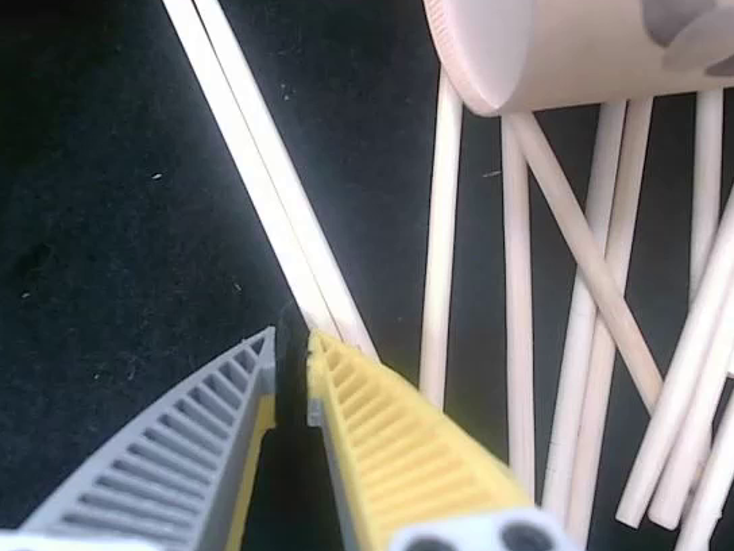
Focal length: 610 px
The point at (659, 376) sits 14 cm from the camera.
The point at (467, 141) sits 14 cm from the camera.
The point at (284, 338) sits 14 cm from the camera.
The point at (402, 454) sits 9 cm from the camera.
The point at (33, 496) sits 13 cm from the camera.
The point at (439, 285) sits 14 cm from the camera.
